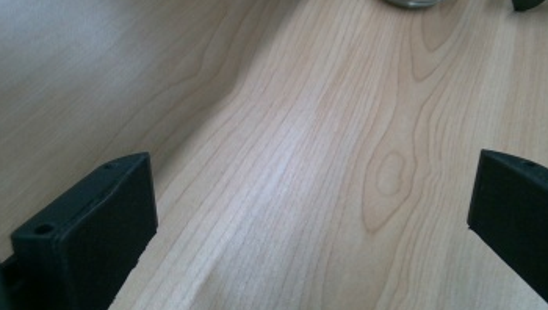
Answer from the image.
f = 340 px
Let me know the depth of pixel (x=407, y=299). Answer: 0.153 meters
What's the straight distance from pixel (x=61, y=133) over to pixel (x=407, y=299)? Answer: 0.201 meters
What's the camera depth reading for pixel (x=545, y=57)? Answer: 0.231 meters
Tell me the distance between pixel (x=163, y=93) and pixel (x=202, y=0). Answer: 0.095 meters
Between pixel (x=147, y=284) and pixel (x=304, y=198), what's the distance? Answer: 0.083 meters
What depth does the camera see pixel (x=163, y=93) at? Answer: 0.209 meters
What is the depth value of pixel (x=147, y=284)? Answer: 0.152 meters
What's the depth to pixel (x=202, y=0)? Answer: 0.257 meters
